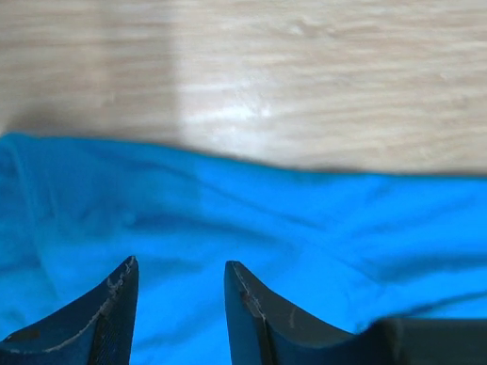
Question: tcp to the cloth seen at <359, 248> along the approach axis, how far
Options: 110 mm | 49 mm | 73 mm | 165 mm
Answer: 49 mm

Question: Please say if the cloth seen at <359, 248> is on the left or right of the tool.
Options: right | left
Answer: right

